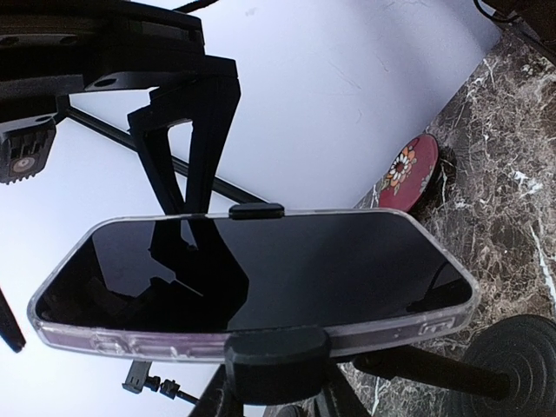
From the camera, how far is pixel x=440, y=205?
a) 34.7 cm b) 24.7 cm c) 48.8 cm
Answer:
a)
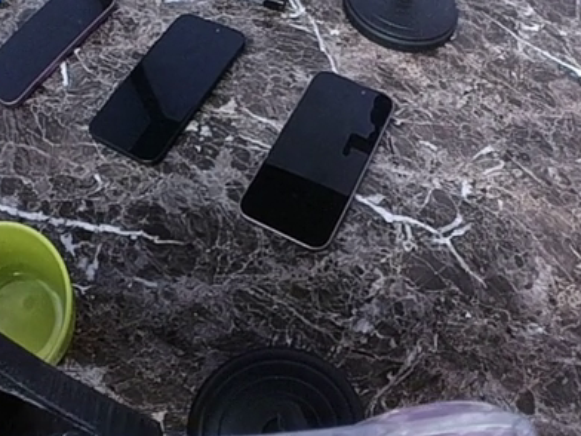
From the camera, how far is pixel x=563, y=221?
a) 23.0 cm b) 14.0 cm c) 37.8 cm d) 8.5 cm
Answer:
c)
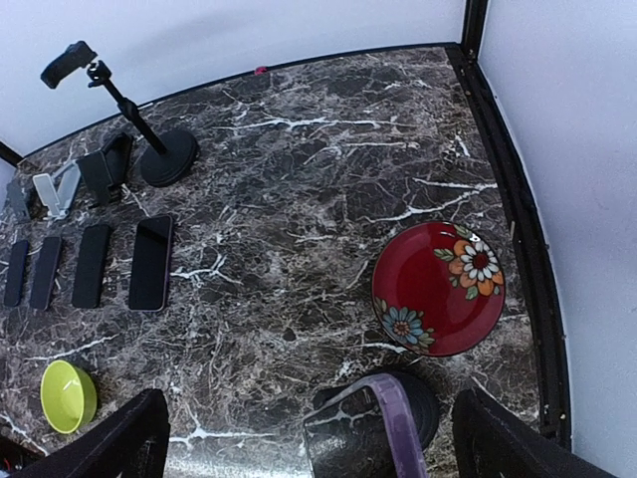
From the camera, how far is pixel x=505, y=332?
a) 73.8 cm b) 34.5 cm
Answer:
b)
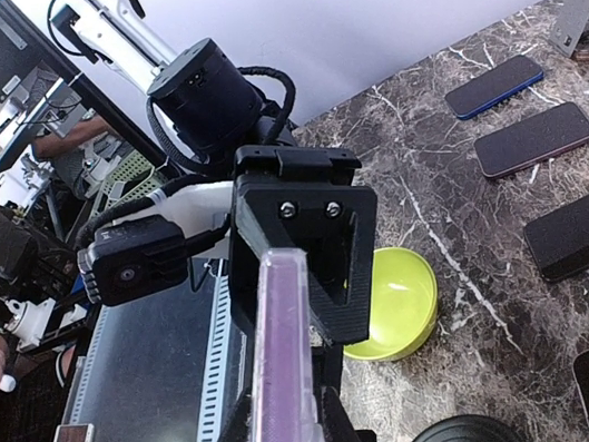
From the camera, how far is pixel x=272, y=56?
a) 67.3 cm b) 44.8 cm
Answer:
a)
